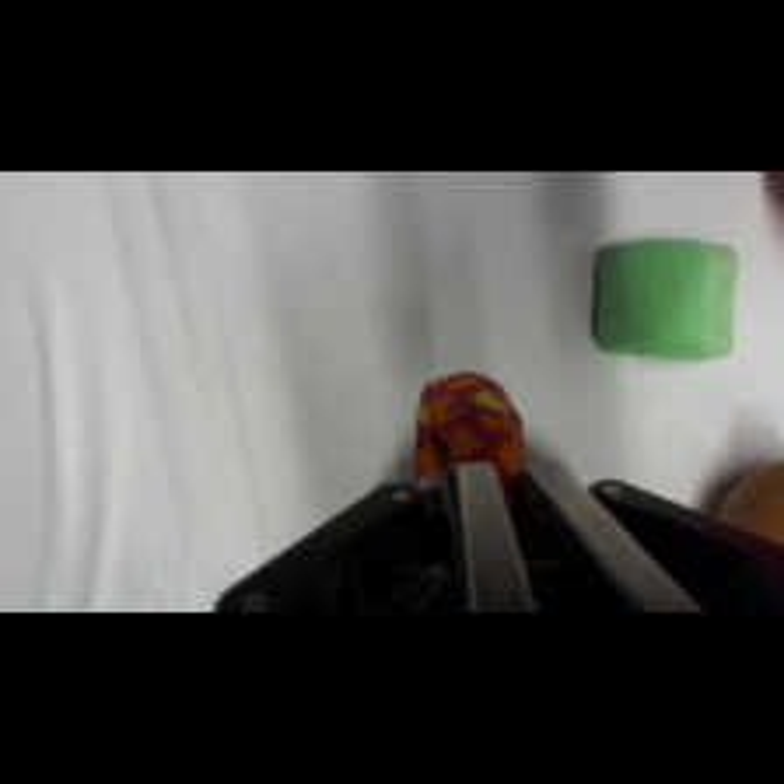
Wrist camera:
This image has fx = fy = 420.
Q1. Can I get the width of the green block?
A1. 0.099 metres.

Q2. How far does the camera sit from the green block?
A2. 0.292 metres.

